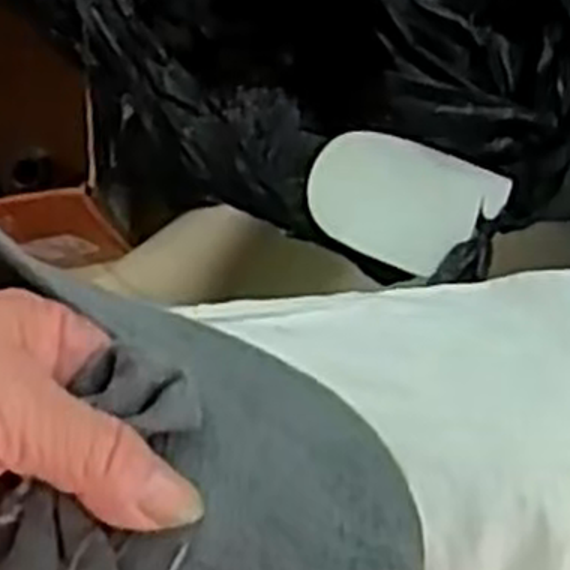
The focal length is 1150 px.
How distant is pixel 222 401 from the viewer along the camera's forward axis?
0.350 m

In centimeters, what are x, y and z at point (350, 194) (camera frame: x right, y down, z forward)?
(3.5, -4.8, 60.8)

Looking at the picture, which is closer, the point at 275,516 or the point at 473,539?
the point at 275,516

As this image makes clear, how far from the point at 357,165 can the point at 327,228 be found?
0.040 m

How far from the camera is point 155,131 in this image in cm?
54.9

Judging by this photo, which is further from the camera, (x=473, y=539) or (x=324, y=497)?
(x=473, y=539)

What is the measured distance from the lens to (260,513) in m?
0.327

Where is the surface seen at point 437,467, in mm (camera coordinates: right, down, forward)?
(49, 58, 373)

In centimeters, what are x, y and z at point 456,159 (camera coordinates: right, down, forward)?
(9.4, -6.8, 61.7)

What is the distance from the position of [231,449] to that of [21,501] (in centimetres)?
5.8

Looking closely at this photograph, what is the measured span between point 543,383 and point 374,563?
10.3 cm

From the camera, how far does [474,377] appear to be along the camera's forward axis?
394mm

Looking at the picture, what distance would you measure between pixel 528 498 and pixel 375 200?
26.6 cm

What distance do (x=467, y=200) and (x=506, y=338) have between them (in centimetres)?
21.2

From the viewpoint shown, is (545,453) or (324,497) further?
(545,453)

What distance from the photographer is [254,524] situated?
32.6cm

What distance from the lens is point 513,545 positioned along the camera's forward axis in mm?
370

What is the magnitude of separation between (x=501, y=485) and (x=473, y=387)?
0.036m

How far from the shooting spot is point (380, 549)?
0.326m

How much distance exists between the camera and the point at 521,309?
0.429 metres

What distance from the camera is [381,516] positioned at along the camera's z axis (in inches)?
13.03
